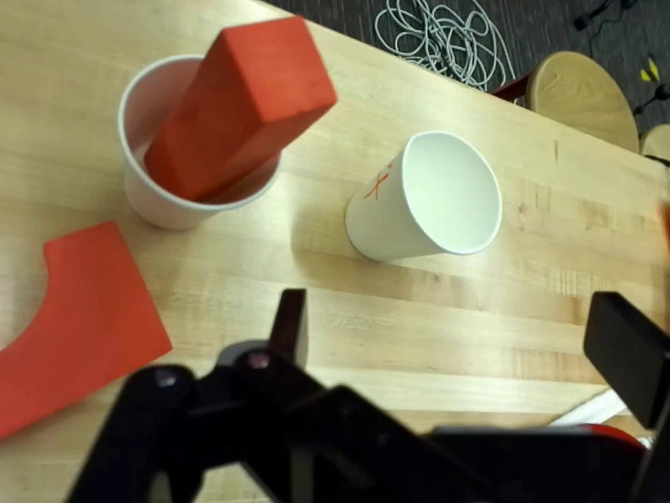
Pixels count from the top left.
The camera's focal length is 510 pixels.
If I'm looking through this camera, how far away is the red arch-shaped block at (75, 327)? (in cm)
about 25 centimeters
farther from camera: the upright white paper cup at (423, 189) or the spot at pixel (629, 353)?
the upright white paper cup at (423, 189)
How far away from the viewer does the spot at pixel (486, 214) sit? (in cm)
about 33 centimeters
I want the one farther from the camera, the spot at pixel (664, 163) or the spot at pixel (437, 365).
the spot at pixel (664, 163)
